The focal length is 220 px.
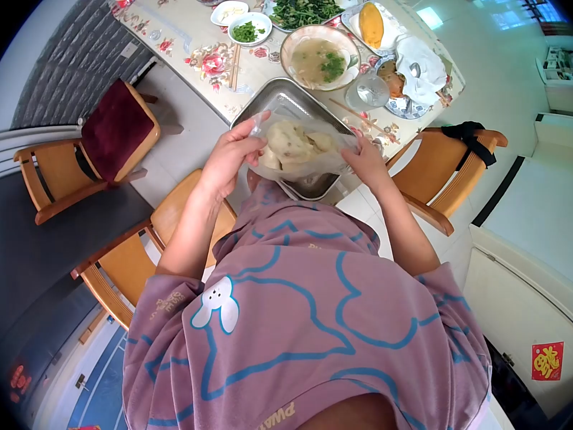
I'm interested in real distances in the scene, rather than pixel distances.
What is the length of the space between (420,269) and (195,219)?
0.374 m

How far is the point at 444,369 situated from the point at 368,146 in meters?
0.387

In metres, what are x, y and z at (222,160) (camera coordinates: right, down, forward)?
(-0.089, -0.077, 0.293)

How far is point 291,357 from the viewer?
0.481ft

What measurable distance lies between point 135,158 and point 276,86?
0.745m

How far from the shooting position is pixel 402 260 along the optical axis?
344mm

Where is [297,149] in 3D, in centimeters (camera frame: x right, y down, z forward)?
(1.9, -12.4, 40.2)

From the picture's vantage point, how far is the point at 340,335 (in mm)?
164

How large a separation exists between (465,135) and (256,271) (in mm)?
695

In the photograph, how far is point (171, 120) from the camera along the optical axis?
114.1 centimetres

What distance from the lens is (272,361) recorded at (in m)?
0.144

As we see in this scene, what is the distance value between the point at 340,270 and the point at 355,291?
0.034 m

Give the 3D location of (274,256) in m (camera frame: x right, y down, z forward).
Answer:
(-0.015, 0.049, 0.255)

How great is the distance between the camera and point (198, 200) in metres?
0.295

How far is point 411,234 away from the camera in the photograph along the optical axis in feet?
1.075

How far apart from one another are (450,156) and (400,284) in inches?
24.73

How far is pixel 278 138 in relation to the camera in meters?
0.397

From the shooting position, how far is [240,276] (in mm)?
219
